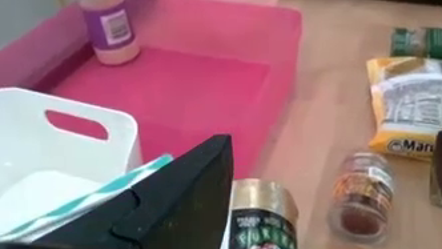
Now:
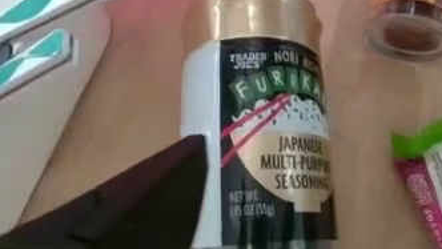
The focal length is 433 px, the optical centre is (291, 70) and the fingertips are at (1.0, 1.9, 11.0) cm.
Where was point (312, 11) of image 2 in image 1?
[291, 198]
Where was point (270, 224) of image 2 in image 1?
out of view
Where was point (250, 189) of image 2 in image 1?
out of view
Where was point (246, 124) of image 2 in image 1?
out of view
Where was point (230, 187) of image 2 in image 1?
out of view
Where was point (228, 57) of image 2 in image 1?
[236, 219]
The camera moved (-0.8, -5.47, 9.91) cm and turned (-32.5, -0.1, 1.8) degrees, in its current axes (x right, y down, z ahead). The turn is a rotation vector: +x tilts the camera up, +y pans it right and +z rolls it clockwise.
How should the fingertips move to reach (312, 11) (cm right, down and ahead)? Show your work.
Same point in image 1: (291, 198)
Lens distortion: small
Without the rotation = (291, 198) rotated by (32.5, 0.1, -1.8) degrees = (292, -54)
Disparity in y = -54 − 11 = -65 px
Pixels from centre = -54 − 70 = -124 px
Depth = (focal length × move down − pixels from centre × move ahead) / disparity = (433 × (-5.47) − (-124) × 9.91) / (-65) = (-2368.51 − (-1228.84)) / (-65) = -1139.67 / (-65) = 17.5 cm
Right of the camera = (x − centre x) × depth / focal length = (312 − 291) × 17.5 / 433 = 0.8 cm
Down from the camera = (y − centre y) × depth / focal length = (11 − 70) × 17.5 / 433 = -2.4 cm
Offset = (right, down, depth) − fingertips = (0.8, -2.4, 17.5) − (1.0, 1.9, 11.0) = (-0.2, -4.3, 6.5) cm
Between the fingers? no
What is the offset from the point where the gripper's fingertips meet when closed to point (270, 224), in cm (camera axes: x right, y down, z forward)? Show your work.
Same point in image 1: out of view, so can't triangulate
Depth ≈ 13.3 cm
Right of the camera = (x − centre x) × depth / focal length = (270 − 291) × 13.3 / 433 = -0.6 cm
Down from the camera = (y − centre y) × depth / focal length = (224 − 70) × 13.3 / 433 = 4.7 cm
Offset = (right, down, depth) − fingertips = (-0.6, 4.7, 13.3) − (1.0, 1.9, 11.0) = (-1.6, 2.8, 2.3) cm
Between the fingers? no
